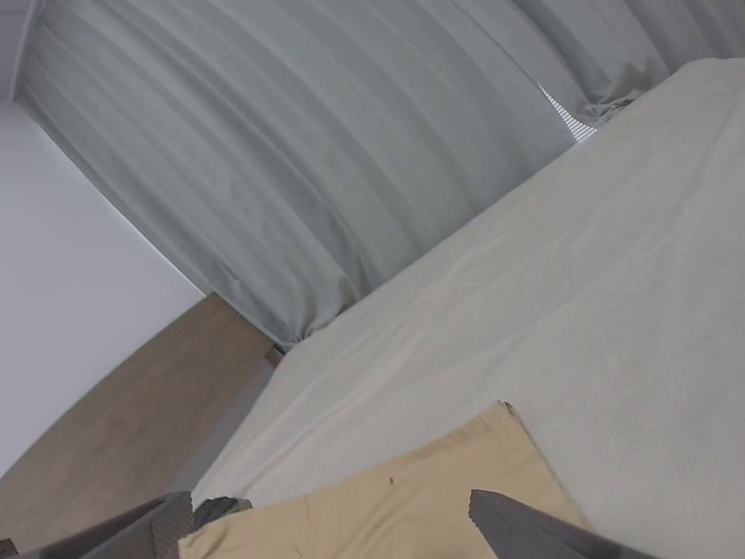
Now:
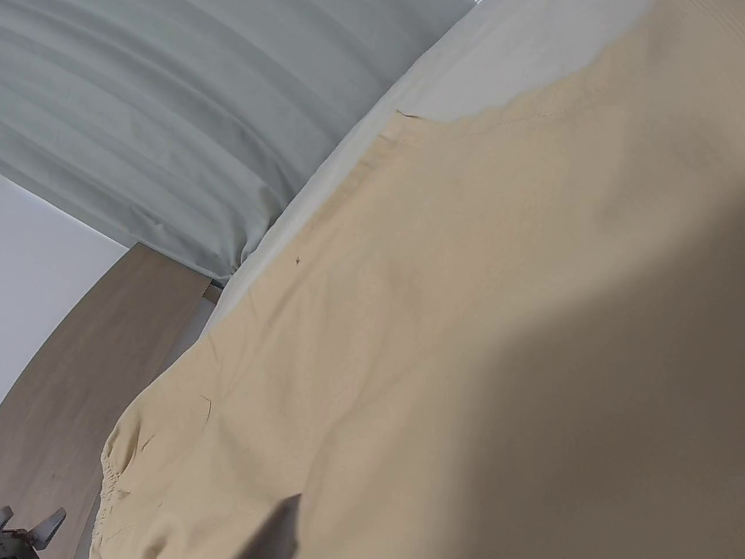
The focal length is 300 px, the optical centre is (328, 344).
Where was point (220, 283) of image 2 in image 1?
[281, 349]
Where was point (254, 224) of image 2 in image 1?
[326, 306]
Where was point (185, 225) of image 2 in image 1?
[261, 289]
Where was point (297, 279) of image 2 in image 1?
[391, 500]
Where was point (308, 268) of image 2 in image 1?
[401, 497]
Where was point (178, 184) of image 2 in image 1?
[263, 252]
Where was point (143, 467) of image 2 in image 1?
out of view
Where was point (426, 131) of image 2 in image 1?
[517, 433]
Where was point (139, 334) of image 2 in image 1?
[199, 384]
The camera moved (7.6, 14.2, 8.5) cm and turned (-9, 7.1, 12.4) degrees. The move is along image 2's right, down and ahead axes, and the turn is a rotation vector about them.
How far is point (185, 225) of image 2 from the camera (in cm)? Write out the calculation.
Match in image 1: (261, 289)
Lens distortion: too large to triangulate
Depth ≈ 113.6 cm
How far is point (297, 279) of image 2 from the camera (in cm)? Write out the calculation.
Match in image 1: (391, 500)
Lens distortion: too large to triangulate
Depth ≈ 21.3 cm
